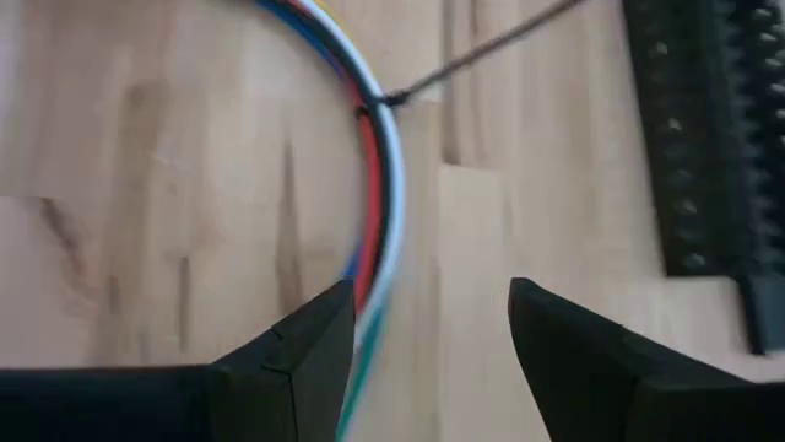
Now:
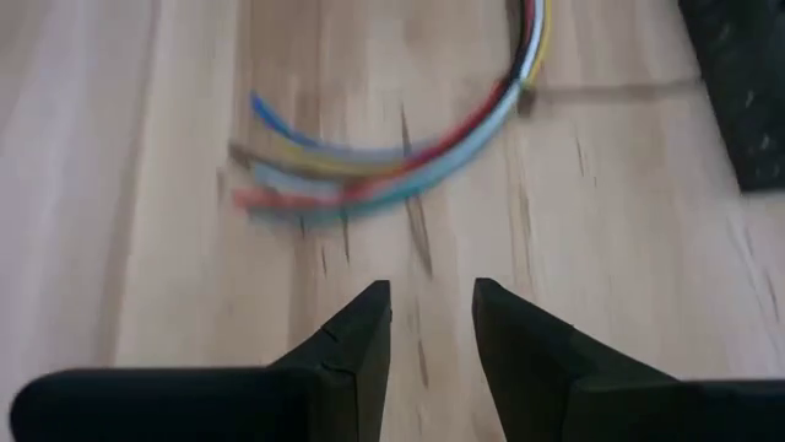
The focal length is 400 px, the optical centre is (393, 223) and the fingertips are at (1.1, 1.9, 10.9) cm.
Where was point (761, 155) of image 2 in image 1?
[695, 242]
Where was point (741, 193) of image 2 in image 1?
[666, 276]
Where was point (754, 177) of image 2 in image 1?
[682, 265]
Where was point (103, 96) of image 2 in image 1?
out of view
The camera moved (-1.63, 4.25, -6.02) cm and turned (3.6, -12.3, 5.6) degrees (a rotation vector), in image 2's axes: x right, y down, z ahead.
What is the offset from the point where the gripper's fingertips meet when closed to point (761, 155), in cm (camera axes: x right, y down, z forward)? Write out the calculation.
In image 1: (695, 242)
Lens distortion: small
Corrected for the turn = (695, 242) rotated by (-3.6, 12.3, -5.6) degrees = (862, 233)
Disparity in x = 862 − 761 = 101 px
Pixels from centre = 862 − 393 = 469 px
Depth = (focal length × move right − pixels from centre × move ahead) ÷ disparity = (400 × (-1.63) − 469 × (-6.02)) ÷ 101 = (-652 − (-2823.38)) ÷ 101 = 2171.38 ÷ 101 = 21.5 cm
Right of the camera ≈ 20.0 cm
Down from the camera ≈ -3.7 cm
Offset = (right, down, depth) − fingertips = (20.0, -3.7, 21.5) − (1.1, 1.9, 10.9) = (18.9, -5.6, 10.6) cm
Between the fingers? no
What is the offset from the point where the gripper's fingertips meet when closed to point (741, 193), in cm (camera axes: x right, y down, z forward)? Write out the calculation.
In image 1: (666, 276)
Lens distortion: small
Corrected for the turn = (666, 276) rotated by (-3.6, 12.3, -5.6) degrees = (826, 278)
Disparity in x = 826 − 741 = 85 px
Pixels from centre = 826 − 393 = 433 px
Depth = (focal length × move right − pixels from centre × move ahead) ÷ disparity = (400 × (-1.63) − 433 × (-6.02)) ÷ 85 = (-652 − (-2606.66)) ÷ 85 = 1954.66 ÷ 85 = 23.0 cm
Right of the camera ≈ 20.3 cm
Down from the camera ≈ -1.8 cm
Offset = (right, down, depth) − fingertips = (20.3, -1.8, 23.0) − (1.1, 1.9, 10.9) = (19.2, -3.7, 12.1) cm
Between the fingers? no
